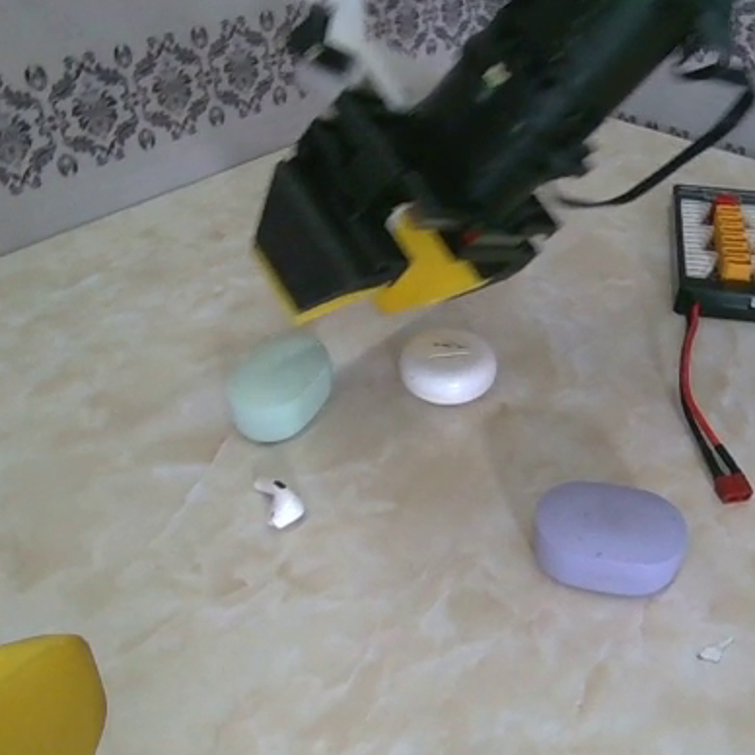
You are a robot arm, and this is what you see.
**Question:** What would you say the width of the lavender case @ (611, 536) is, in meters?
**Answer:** 0.057

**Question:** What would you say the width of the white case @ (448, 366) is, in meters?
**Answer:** 0.049

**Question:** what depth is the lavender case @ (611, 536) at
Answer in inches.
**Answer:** 11.5

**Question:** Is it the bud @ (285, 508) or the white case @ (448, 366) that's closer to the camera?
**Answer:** bud

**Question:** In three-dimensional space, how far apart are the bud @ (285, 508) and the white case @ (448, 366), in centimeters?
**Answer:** 10.8

